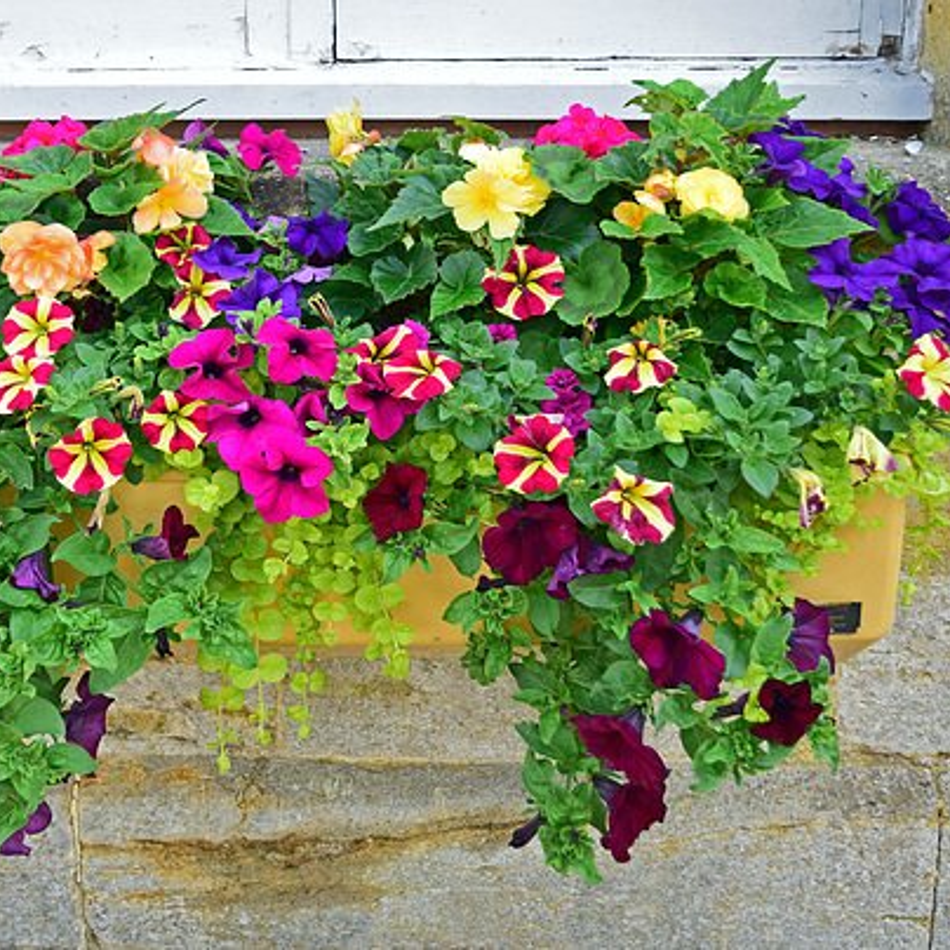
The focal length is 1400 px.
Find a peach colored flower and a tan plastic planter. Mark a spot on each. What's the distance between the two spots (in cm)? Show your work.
Peach colored flower: pixel (50, 257), depth ≈ 97.8 cm
Tan plastic planter: pixel (149, 499), depth ≈ 101.2 cm
Gap across the image ≈ 18.2 cm
Depth gap = 101.2 - 97.8 = 3.4 cm
Total distance = sqrt(gap across the image^2 + depth gap^2) = sqrt(18.2^2 + 3.4^2) = 18.5 cm
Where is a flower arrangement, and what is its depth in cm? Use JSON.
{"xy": [325, 426], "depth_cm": 93.5}
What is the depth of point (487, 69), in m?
1.354
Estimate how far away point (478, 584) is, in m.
0.996
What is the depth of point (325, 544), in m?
1.004
